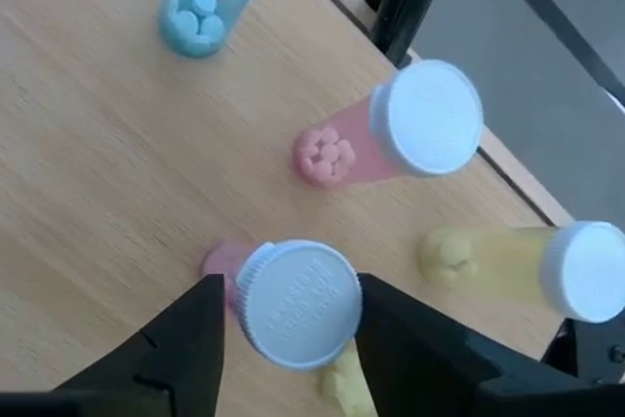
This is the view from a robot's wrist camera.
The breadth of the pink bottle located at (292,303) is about 1.0 inches.
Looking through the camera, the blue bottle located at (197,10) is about 5.5 inches away.
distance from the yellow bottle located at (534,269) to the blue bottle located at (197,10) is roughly 4.9 inches
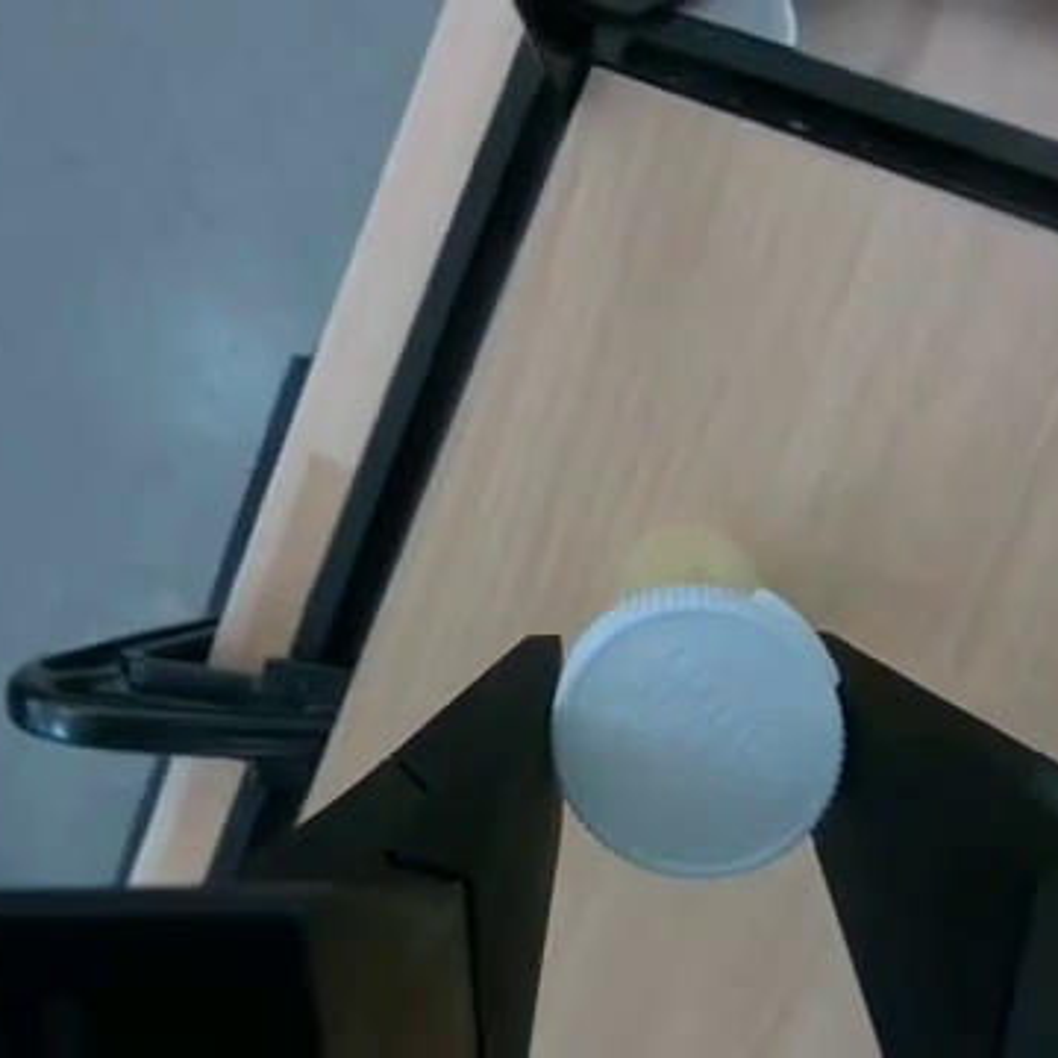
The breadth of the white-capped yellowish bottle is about 1.1 inches.
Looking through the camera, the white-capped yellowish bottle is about 3.4 inches away.
